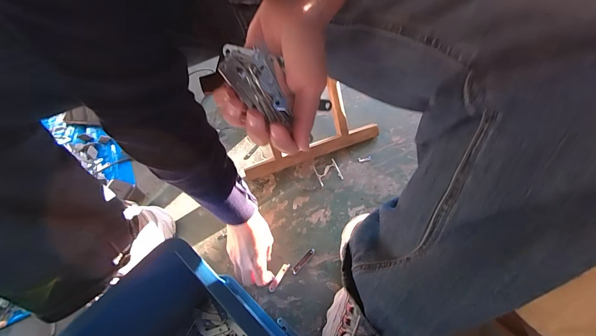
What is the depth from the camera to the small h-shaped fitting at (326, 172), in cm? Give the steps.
Edge pixels: (332, 158), (342, 179)
Actual size across the line of sight ≈ 5.0 cm
Size in pixels = √((342 − 332)² + (179 − 158)²) = 23 px
Focal length ≈ 290 px
Depth = focal length × actual size / size in pixels = 290 × 5.0 / 23 = 63.0 cm
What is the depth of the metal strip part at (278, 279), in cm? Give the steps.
Edge pixels: (288, 263), (269, 291)
Actual size across the line of sight ≈ 6.0 cm
Size in pixels = √((288 − 269)² + (291 − 263)²) = 34 px
Depth = focal length × actual size / size in pixels = 290 × 6.0 / 34 = 51.2 cm
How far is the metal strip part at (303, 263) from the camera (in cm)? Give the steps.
Edge pixels: (314, 249), (292, 273)
Actual size across the line of sight ≈ 5.9 cm
Size in pixels = √((314 − 292)² + (273 − 249)²) = 33 px
Depth = focal length × actual size / size in pixels = 290 × 5.9 / 33 = 51.8 cm
